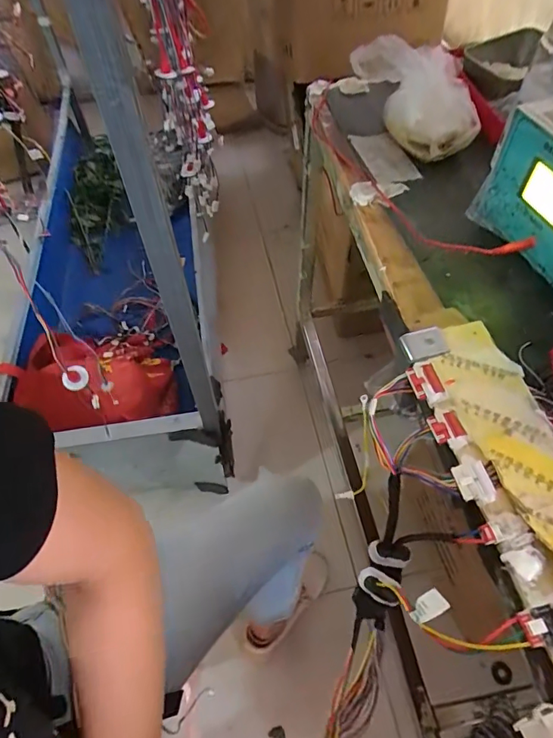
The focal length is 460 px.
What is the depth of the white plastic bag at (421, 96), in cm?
63.0
